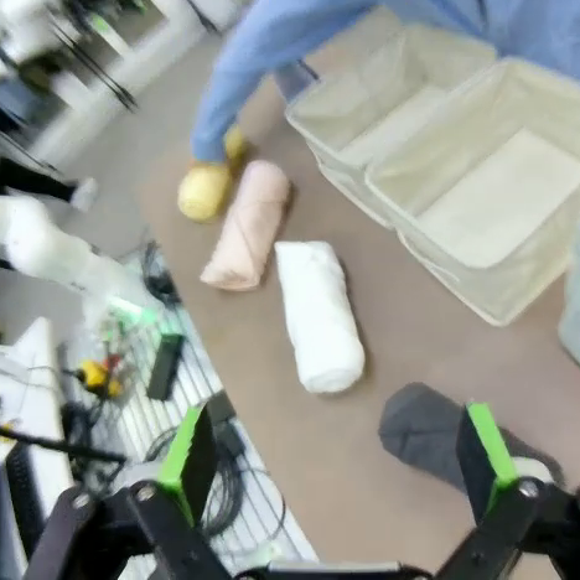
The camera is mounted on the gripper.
Question: How wide do my fingers need to spread to hold the white roll seen at 319,316 in cm?
Answer: 8.3 centimeters

Question: What distance separates the white roll seen at 319,316 from the camera in cm?
Answer: 55.5 centimeters

